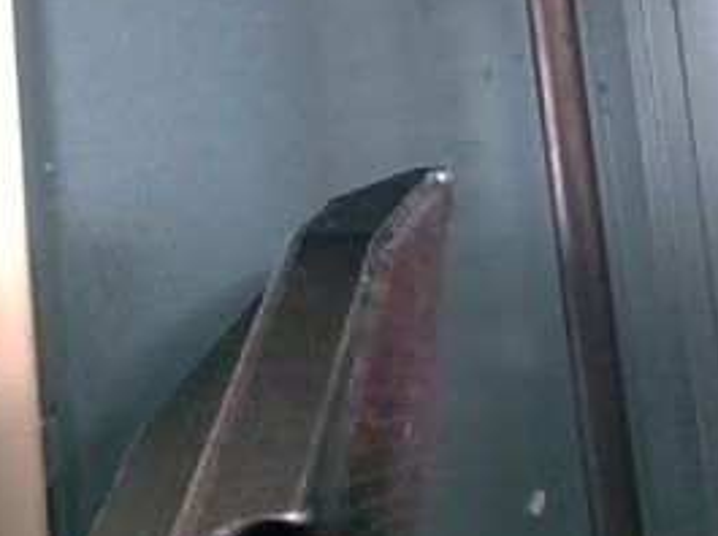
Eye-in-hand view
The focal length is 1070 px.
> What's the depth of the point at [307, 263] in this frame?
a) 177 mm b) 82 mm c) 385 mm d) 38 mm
b
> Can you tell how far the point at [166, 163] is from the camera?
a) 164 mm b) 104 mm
b
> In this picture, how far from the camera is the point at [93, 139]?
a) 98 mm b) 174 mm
a
